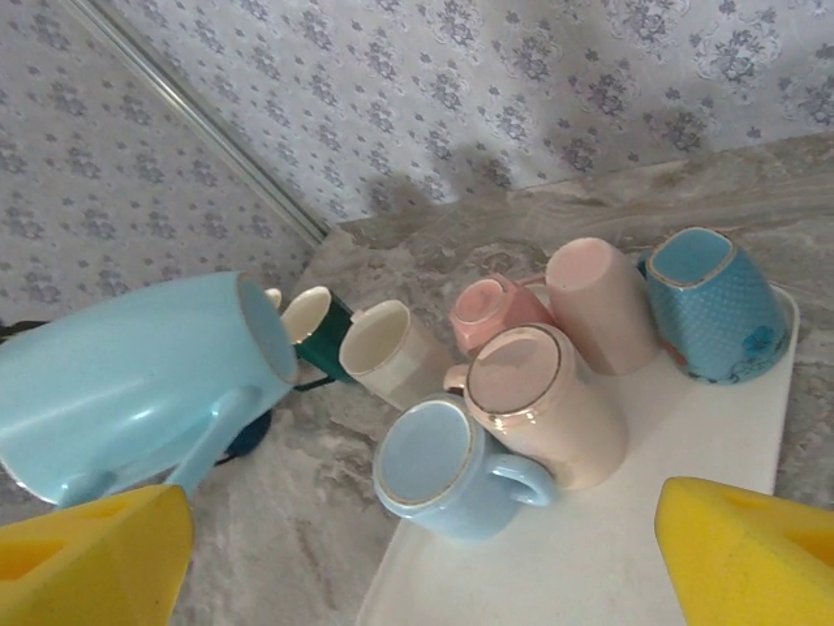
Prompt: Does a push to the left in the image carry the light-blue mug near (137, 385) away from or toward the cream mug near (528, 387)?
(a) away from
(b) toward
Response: (a)

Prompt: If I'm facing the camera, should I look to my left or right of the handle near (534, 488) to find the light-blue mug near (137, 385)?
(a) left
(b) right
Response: (b)

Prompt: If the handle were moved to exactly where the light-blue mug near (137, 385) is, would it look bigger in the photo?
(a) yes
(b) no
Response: (a)

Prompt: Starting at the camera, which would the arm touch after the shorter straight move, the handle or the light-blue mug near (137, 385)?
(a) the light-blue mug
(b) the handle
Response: (a)

